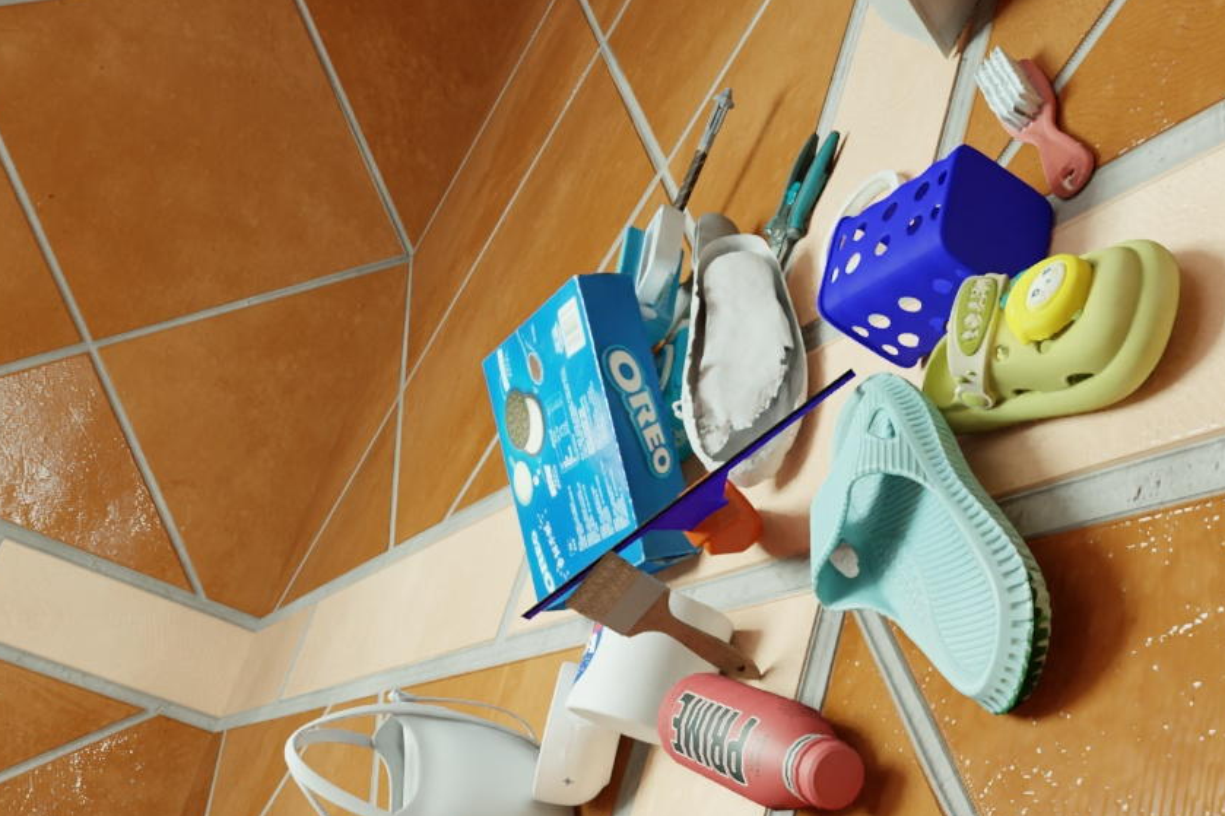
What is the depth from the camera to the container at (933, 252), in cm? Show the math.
Edges: (835, 330), (1018, 177)
Actual size across the view ≈ 14.5 cm
Size in pixels = √((1018 − 835)² + (330 − 177)²) = 239 px
Focal length ≈ 1340 px
Depth = focal length × actual size / size in pixels = 1340 × 14.5 / 239 = 81.3 cm
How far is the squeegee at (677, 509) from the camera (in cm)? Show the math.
Edges: (523, 619), (855, 374)
Actual size across the view ≈ 27.3 cm
Size in pixels = √((855 − 523)² + (619 − 374)²) = 413 px
Depth = focal length × actual size / size in pixels = 1340 × 27.3 / 413 = 88.6 cm
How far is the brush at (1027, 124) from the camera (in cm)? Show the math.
Edges: (990, 54), (1085, 186)
Actual size across the view ≈ 10.3 cm
Size in pixels = √((1085 − 990)² + (186 − 54)²) = 163 px
Depth = focal length × actual size / size in pixels = 1340 × 10.3 / 163 = 84.7 cm
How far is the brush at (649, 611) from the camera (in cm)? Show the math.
Edges: (584, 572), (751, 679)
Actual size across the view ≈ 12.5 cm
Size in pixels = √((751 − 584)² + (679 − 572)²) = 198 px
Depth = focal length × actual size / size in pixels = 1340 × 12.5 / 198 = 84.6 cm
